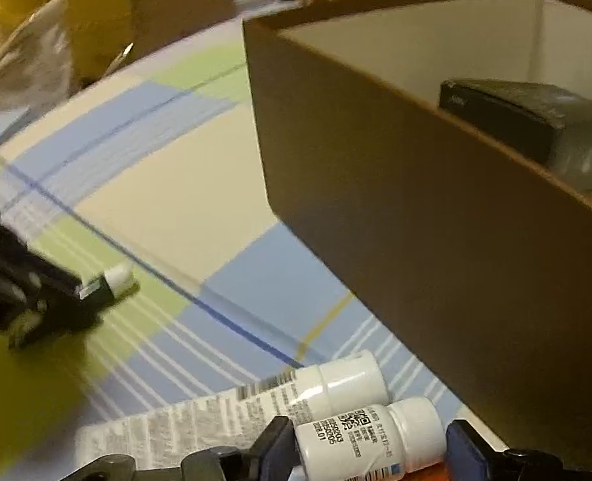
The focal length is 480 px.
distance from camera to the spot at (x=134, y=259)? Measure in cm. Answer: Around 27.9 cm.
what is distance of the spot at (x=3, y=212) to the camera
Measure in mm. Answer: The spot at (x=3, y=212) sits about 344 mm away.
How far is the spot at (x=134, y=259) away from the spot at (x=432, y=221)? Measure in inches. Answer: 7.4 in or so.
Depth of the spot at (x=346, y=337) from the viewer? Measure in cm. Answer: Approximately 21.9 cm.
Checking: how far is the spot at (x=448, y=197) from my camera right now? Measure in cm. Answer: It's about 14.2 cm away.
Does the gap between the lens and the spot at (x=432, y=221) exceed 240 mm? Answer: No.
